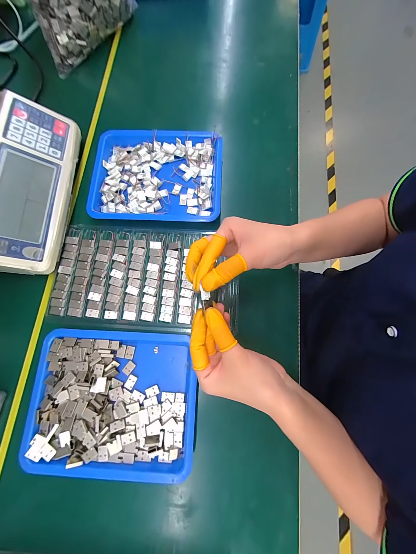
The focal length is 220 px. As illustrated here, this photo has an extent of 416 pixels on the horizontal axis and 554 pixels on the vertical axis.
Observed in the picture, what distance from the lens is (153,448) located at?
0.277 meters

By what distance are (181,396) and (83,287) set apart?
22.0 centimetres

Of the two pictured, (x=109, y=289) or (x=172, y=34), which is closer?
(x=109, y=289)

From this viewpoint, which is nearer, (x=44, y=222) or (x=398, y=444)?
(x=398, y=444)

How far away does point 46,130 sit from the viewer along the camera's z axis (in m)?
0.356

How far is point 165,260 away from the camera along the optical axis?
0.348 m

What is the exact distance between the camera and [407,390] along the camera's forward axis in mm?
185

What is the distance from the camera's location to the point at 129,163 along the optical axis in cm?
39.2

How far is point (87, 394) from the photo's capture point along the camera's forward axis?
29.4cm

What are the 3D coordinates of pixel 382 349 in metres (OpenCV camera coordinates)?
(0.169, 0.070, 0.211)

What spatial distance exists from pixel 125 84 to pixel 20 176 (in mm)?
400

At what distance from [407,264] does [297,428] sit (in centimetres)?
20.1

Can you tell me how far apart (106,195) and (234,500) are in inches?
18.83

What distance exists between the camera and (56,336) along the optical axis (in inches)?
12.10

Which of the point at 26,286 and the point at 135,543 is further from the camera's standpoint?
the point at 26,286

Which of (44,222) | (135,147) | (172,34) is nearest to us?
(44,222)

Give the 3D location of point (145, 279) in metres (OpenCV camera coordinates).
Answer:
(-0.098, 0.004, 0.342)

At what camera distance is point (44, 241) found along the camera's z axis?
0.329m

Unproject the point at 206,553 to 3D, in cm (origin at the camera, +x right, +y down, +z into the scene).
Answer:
(-0.2, 34.1, 26.9)

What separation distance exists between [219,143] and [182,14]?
39.2 centimetres

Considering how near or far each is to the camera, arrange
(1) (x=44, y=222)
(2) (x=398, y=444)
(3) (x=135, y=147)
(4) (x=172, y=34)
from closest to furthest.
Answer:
(2) (x=398, y=444) < (1) (x=44, y=222) < (3) (x=135, y=147) < (4) (x=172, y=34)

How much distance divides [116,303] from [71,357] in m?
0.092

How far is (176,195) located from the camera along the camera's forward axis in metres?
0.380
